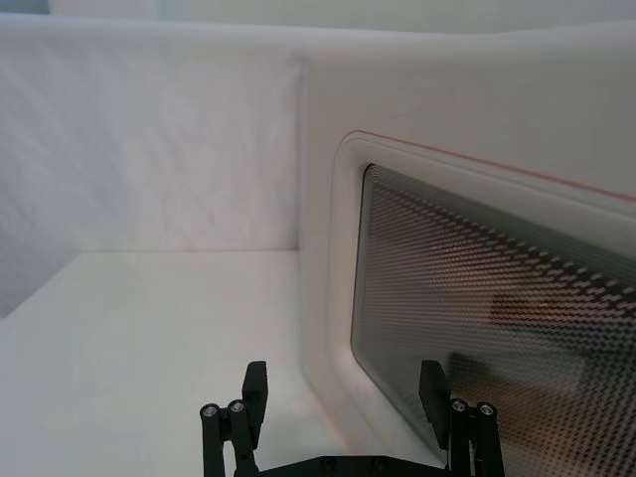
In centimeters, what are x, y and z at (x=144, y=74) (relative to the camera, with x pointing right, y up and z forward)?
(-21.1, 19.6, 46.6)

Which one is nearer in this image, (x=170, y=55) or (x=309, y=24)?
(x=170, y=55)

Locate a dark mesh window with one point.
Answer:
[497,297]

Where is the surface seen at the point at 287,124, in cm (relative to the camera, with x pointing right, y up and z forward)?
(-4.4, 14.8, 51.1)

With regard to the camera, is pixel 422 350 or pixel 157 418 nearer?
pixel 422 350

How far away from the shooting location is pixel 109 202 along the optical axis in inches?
20.75

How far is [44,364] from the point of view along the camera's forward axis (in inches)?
13.83

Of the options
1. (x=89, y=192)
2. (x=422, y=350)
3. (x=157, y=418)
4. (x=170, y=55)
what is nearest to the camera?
(x=422, y=350)

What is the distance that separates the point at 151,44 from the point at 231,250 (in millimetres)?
279

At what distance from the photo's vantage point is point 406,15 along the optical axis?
0.573 meters

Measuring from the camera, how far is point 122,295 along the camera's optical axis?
455mm

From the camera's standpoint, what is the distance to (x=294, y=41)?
0.471m

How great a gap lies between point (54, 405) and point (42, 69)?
0.374 metres

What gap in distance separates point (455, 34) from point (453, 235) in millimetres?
537

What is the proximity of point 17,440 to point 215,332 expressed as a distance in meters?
0.173

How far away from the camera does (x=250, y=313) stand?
17.39 inches

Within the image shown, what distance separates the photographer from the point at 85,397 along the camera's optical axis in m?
0.322

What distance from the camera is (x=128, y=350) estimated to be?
0.375 m
